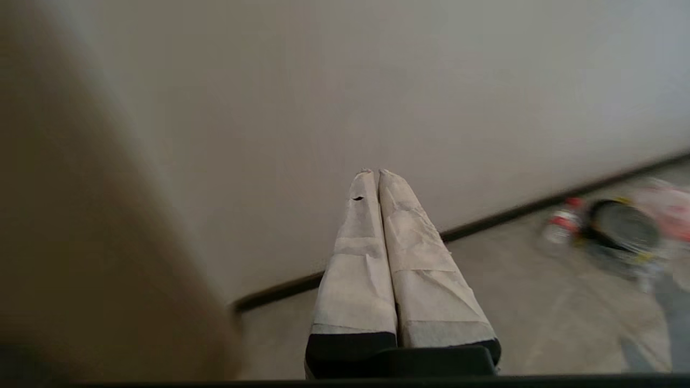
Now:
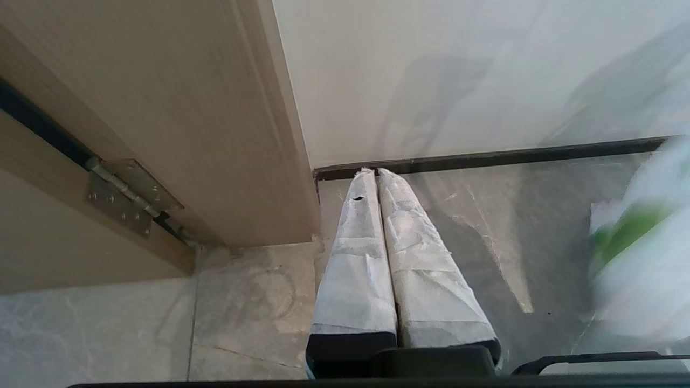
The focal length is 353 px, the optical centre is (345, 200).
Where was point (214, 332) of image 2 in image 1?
out of view
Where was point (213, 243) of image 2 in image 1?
out of view
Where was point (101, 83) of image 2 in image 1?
out of view
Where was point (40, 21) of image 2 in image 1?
out of view
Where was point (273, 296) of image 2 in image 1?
out of view
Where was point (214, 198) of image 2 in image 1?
[119, 360]
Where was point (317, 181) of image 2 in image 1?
[240, 312]
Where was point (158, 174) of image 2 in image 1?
[48, 350]
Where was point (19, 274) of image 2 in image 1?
out of view
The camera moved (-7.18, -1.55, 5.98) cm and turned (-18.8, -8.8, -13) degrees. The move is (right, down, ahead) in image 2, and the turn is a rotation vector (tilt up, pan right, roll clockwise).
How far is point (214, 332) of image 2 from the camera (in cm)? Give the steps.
Match in image 1: out of view, so can't triangulate
Depth ≈ 66.9 cm
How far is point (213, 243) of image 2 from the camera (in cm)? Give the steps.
Match in image 1: out of view, so can't triangulate
Depth ≈ 73.1 cm
